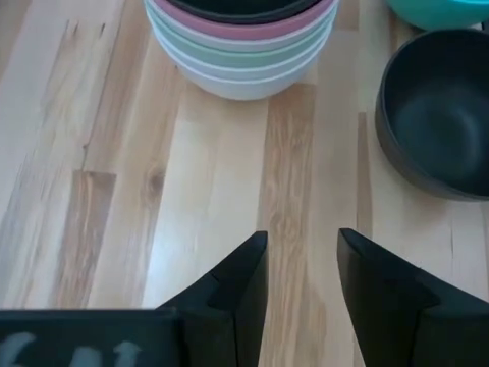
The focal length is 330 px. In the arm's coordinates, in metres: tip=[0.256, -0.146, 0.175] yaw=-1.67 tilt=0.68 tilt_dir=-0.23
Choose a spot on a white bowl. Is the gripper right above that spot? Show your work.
White bowl: pixel (225, 72)
Going straight down, the gripper lands at: (262, 277)
Gap right in the picture ≈ -0.034 m
Gap up in the picture ≈ 0.139 m
Picture right, in the arm's axes = (cos(yaw), sin(yaw)) = (cos(-1.67), sin(-1.67)) = (-0.099, -0.995)
Picture up, in the arm's axes = (-sin(yaw), cos(yaw)) = (0.995, -0.099)
Move = gap right · picture right + gap up · picture up = -0.034 · (-0.099, -0.995) + 0.139 · (0.995, -0.099) = (0.142, 0.020) m
New position = tip + move = (0.256, -0.146) + (0.142, 0.020) = (0.398, -0.126) m
Distance to move = √(0.142² + 0.020²) = 0.143 m
Lined up (within 0.02 m)? 0.143 ≥ 0.02, so no
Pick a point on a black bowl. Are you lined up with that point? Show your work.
Black bowl: pixel (473, 123)
Going straight down, the gripper lands at: (262, 277)
Gap right in the picture ≈ 0.200 m
Gap up in the picture ≈ 0.140 m
Picture right, in the arm's axes = (cos(yaw), sin(yaw)) = (cos(-1.67), sin(-1.67)) = (-0.099, -0.995)
Picture up, in the arm's axes = (-sin(yaw), cos(yaw)) = (0.995, -0.099)
Move = gap right · picture right + gap up · picture up = 0.200 · (-0.099, -0.995) + 0.140 · (0.995, -0.099) = (0.120, -0.213) m
New position = tip + move = (0.256, -0.146) + (0.120, -0.213) = (0.376, -0.359) m
Distance to move = √(0.120² + (-0.213)²) = 0.244 m
Lined up (within 0.02 m)? 0.244 ≥ 0.02, so no
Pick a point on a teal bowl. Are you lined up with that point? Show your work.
Teal bowl: pixel (432, 14)
Going straight down, the gripper lands at: (262, 277)
Gap right in the picture ≈ 0.154 m
Gap up in the picture ≈ 0.232 m
Picture right, in the arm's axes = (cos(yaw), sin(yaw)) = (cos(-1.67), sin(-1.67)) = (-0.099, -0.995)
Picture up, in the arm's axes = (-sin(yaw), cos(yaw)) = (0.995, -0.099)
Move = gap right · picture right + gap up · picture up = 0.154 · (-0.099, -0.995) + 0.232 · (0.995, -0.099) = (0.216, -0.176) m
New position = tip + move = (0.256, -0.146) + (0.216, -0.176) = (0.472, -0.322) m
Distance to move = √(0.216² + (-0.176)²) = 0.279 m
Lined up (within 0.02 m)? 0.279 ≥ 0.02, so no
